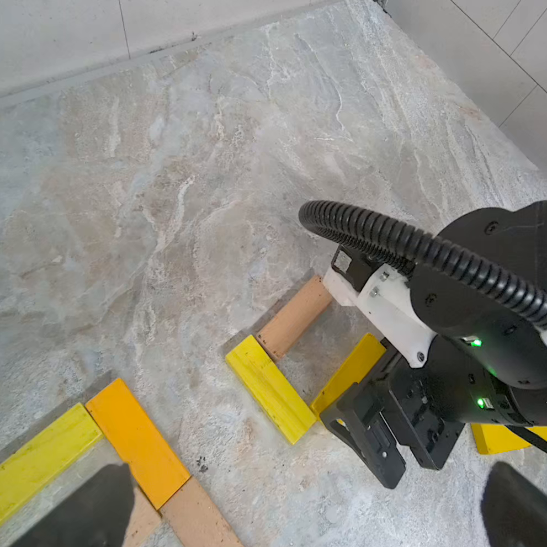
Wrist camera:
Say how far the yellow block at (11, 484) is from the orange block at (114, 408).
2.8 in
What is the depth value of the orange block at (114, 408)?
10.8 in
